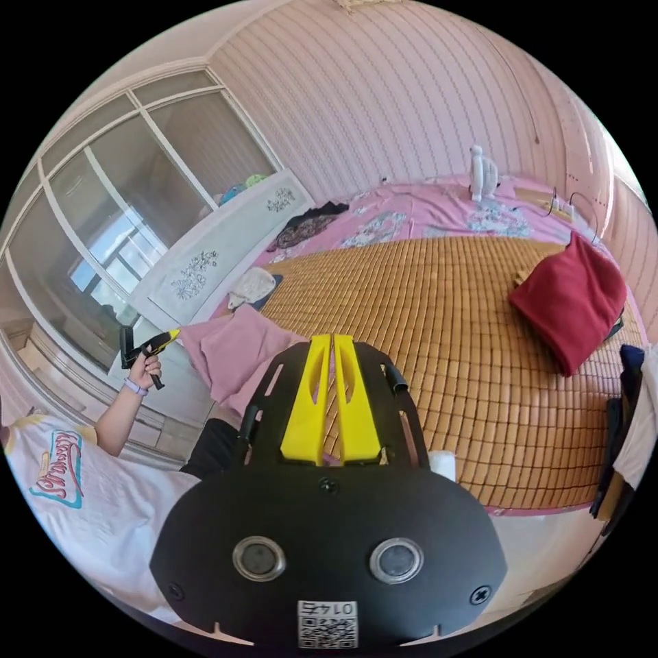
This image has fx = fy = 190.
Between pixel [490, 436] and pixel [464, 218], the greater distance from the camera belongs to pixel [464, 218].
Out of pixel [203, 268] and pixel [279, 295], closest to the camera is pixel [279, 295].
The distance from pixel [203, 268] to pixel [464, 218] is 167.8 centimeters.
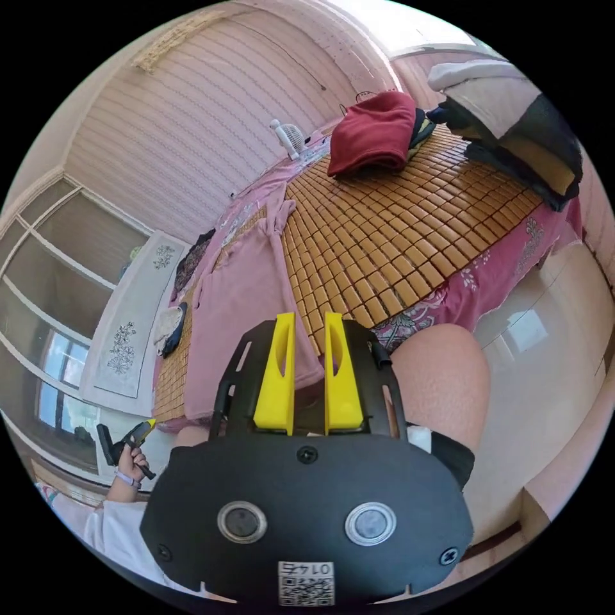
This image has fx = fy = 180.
Between pixel [350, 296] and pixel [416, 307], the greater distance from the camera belongs to pixel [350, 296].
Out of pixel [337, 157] and pixel [172, 415], closest to the camera is pixel [337, 157].
The distance from pixel [246, 164] to pixel [337, 157] is 173.2 centimeters.
